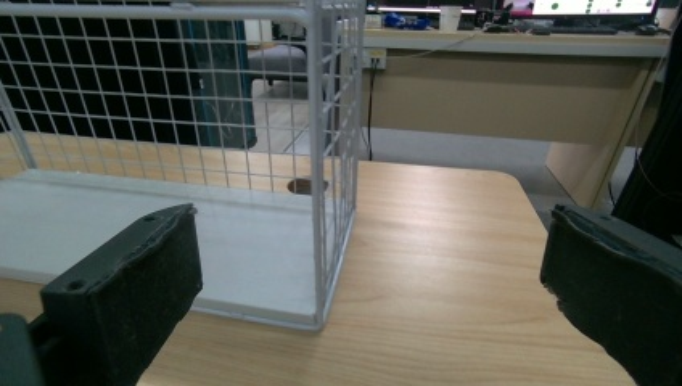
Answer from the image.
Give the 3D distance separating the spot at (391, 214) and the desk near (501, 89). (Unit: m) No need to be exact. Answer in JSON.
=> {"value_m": 1.39}
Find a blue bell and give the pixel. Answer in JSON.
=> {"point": null}
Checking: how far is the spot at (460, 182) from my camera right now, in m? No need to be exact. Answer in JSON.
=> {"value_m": 0.42}
